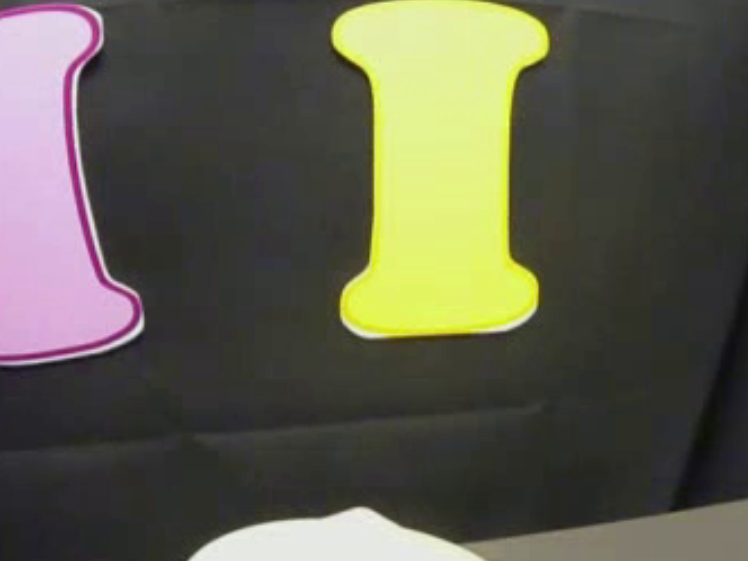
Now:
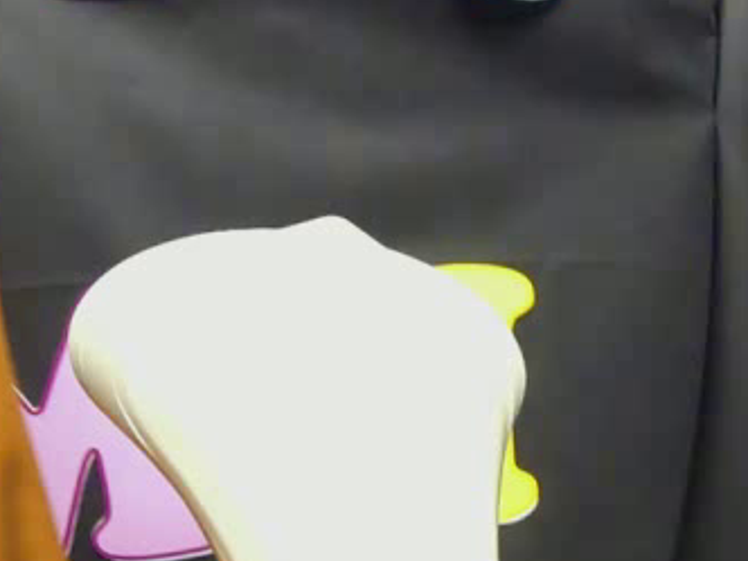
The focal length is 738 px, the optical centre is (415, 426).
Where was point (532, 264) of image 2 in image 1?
[548, 9]
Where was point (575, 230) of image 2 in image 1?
out of view
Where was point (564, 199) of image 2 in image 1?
out of view
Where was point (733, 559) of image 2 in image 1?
out of view
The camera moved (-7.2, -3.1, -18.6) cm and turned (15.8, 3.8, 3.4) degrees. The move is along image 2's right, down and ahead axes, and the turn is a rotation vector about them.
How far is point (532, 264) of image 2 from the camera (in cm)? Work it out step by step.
Same point in image 1: (548, 9)
Lens distortion: too large to triangulate
Depth: about 81.7 cm
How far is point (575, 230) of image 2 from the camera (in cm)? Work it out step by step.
Same point in image 1: out of view, so can't triangulate
Depth: about 83.0 cm
